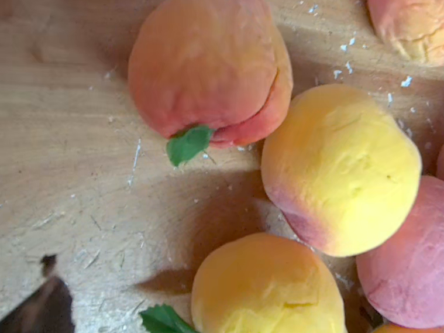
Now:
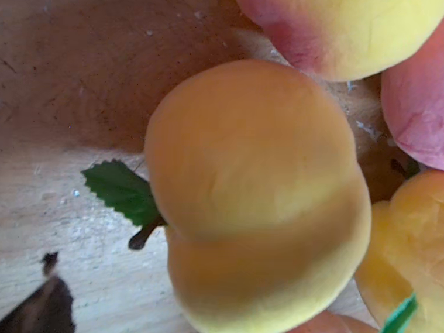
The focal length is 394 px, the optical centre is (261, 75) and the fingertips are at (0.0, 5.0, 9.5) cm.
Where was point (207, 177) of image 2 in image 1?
[240, 327]
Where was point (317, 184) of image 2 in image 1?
out of view
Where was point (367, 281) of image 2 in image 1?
out of view
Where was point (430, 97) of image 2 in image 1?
[394, 270]
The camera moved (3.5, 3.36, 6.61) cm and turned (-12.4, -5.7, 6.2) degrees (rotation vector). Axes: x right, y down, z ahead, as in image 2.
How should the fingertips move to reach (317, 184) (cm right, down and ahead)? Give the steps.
Same point in image 1: out of view, so can't triangulate
Depth ≈ 10.9 cm
Right of the camera ≈ 1.6 cm
Down from the camera ≈ 2.8 cm
From the fingertips = (right, down, depth) - fingertips = (1.6, 2.8, 10.9) - (0.0, 5.0, 9.5) = (1.6, -2.2, 1.4) cm
Between the fingers? no
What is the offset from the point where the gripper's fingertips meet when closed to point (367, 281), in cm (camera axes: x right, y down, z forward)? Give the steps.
Same point in image 1: out of view, so can't triangulate
Depth ≈ 17.0 cm
Right of the camera ≈ 4.6 cm
Down from the camera ≈ 8.3 cm
From the fingertips = (right, down, depth) - fingertips = (4.6, 8.3, 17.0) - (0.0, 5.0, 9.5) = (4.6, 3.3, 7.5) cm
Between the fingers? no
